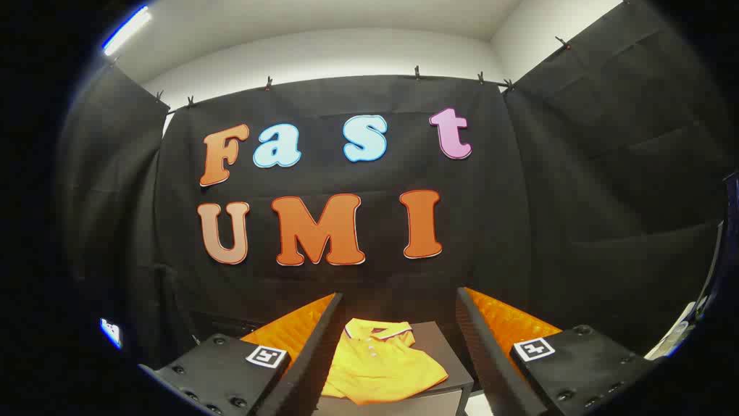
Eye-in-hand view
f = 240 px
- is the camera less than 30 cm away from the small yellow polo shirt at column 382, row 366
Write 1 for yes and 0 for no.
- 0
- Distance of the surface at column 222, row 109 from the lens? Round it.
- roughly 118 cm
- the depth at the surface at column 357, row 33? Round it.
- roughly 207 cm
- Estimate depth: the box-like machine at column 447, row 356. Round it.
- roughly 42 cm
